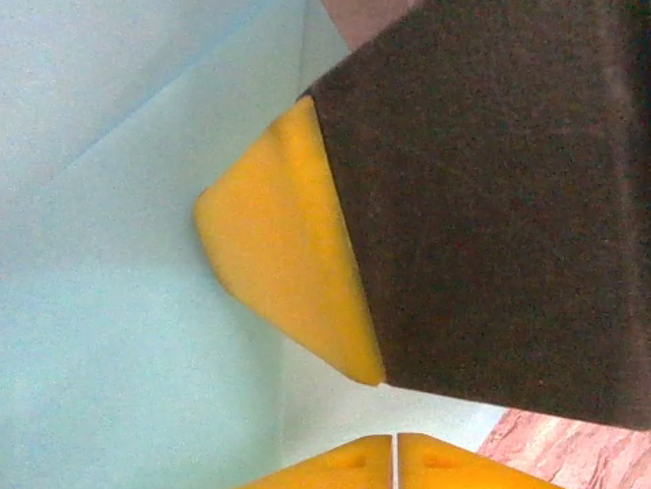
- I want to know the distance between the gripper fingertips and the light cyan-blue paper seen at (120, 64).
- 78 millimetres
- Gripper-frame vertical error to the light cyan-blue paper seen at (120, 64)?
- up: 64 millimetres
